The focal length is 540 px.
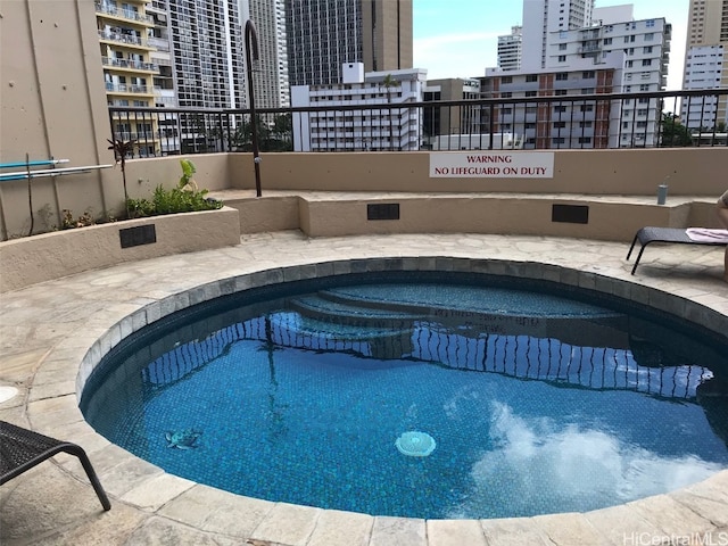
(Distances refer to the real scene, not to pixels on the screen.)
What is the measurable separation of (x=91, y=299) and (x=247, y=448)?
2687 mm

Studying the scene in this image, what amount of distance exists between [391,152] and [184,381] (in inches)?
207

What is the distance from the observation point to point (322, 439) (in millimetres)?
3436

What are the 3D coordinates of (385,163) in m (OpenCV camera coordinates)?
(0.33, -1.73, 8.45)

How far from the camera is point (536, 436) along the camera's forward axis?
3.45 metres

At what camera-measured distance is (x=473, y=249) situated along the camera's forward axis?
6.71 meters

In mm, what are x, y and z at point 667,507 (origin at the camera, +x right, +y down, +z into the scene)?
(1282, 993, 2268)

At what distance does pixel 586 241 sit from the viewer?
6.98 metres

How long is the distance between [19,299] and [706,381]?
6010 mm

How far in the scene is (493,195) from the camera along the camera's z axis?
7781 mm

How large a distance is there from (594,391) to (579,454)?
0.96 metres

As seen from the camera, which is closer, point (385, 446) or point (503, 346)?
point (385, 446)

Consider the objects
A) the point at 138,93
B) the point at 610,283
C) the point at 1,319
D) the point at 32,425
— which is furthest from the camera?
the point at 138,93

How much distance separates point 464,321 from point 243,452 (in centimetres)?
289

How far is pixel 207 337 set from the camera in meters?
5.19

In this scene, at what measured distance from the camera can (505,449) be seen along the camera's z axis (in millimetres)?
3277

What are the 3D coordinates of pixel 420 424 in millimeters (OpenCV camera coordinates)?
(378, 1020, 3604)

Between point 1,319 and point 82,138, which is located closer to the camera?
point 1,319

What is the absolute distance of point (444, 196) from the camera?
779cm

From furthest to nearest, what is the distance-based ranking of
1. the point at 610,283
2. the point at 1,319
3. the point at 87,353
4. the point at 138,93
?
the point at 138,93 > the point at 610,283 > the point at 1,319 > the point at 87,353

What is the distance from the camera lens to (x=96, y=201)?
21.5ft

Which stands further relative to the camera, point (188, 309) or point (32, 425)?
point (188, 309)

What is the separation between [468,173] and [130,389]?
5739 millimetres
